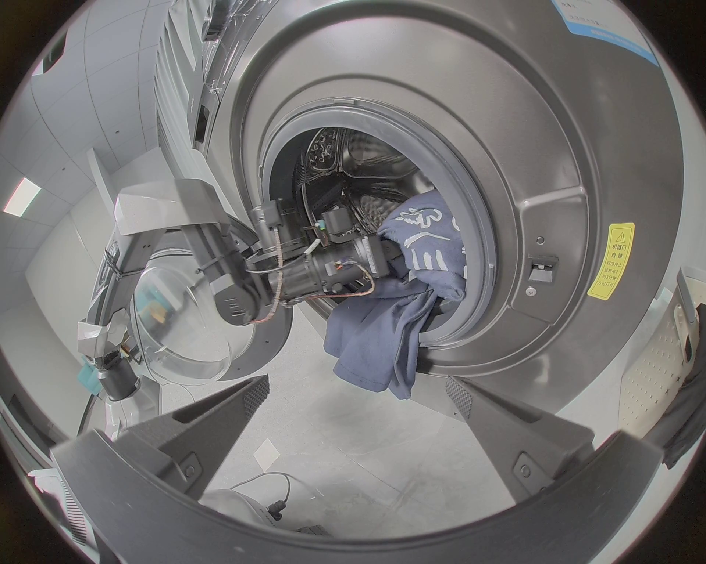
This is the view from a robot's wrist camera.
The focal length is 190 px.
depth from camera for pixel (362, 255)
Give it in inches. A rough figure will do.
Pixel (362, 255) has a depth from the camera of 9 in.

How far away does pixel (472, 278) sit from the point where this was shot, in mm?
Pixel (472, 278) is at a depth of 140 mm.

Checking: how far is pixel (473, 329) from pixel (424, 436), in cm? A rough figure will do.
The estimated distance from pixel (424, 436) to pixel (473, 329) is 41 cm.

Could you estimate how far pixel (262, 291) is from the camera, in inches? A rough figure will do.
The depth of pixel (262, 291) is 9 in.

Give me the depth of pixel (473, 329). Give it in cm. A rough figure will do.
The distance between the lens and pixel (473, 329) is 17 cm.

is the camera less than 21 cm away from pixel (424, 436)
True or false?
false

